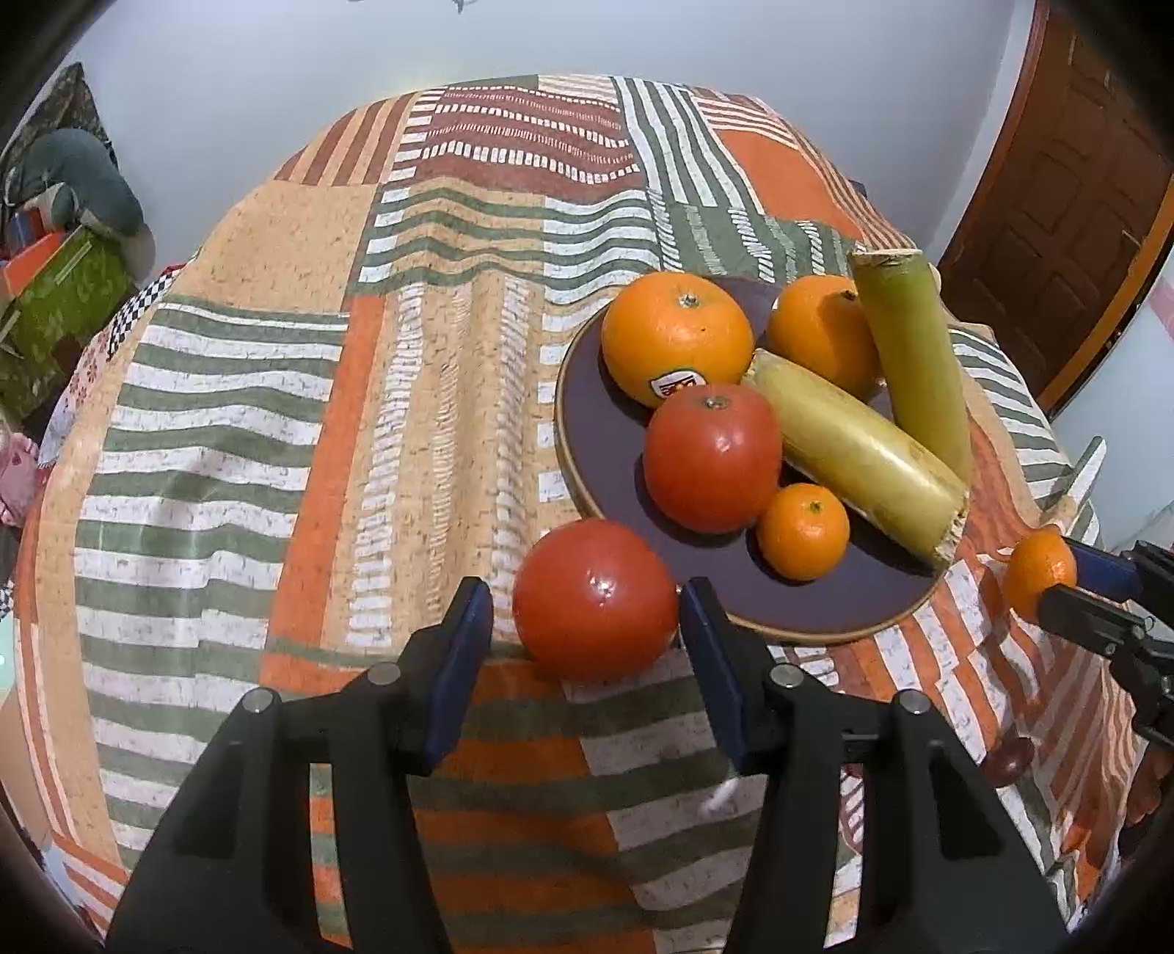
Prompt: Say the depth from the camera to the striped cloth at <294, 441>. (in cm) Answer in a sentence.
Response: In camera coordinates, the striped cloth at <294, 441> has a depth of 17.2 centimetres.

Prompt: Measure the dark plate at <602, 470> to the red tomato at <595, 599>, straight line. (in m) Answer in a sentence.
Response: The 3D distance between the dark plate at <602, 470> and the red tomato at <595, 599> comes to 0.061 metres.

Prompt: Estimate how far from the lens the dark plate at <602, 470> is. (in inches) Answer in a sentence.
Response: The distance from the camera to the dark plate at <602, 470> is 6.2 inches.

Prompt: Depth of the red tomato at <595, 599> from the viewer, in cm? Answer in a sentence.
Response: The red tomato at <595, 599> has a depth from the camera of 10.7 centimetres.

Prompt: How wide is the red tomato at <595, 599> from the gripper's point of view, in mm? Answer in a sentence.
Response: The real width of the red tomato at <595, 599> is roughly 43 millimetres.

